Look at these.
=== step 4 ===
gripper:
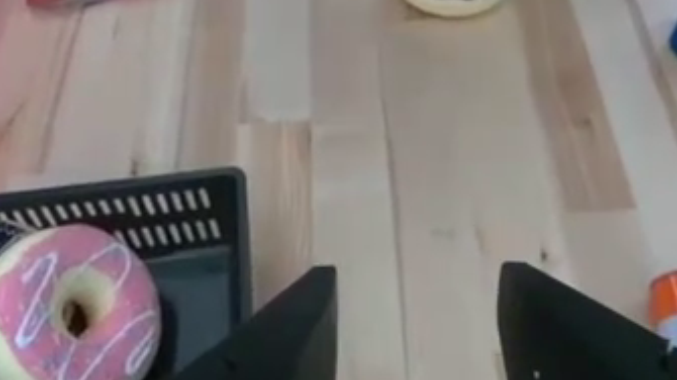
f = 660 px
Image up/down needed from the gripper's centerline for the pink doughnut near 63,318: down
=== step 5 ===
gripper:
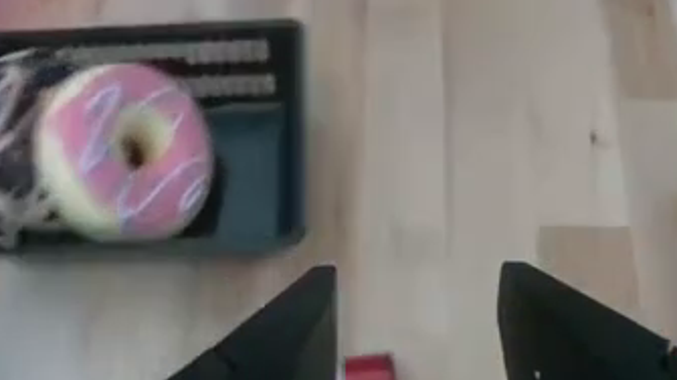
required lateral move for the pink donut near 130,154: left
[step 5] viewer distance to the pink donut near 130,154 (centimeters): 28.5
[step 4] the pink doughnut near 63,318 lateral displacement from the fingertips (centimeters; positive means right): -13.8
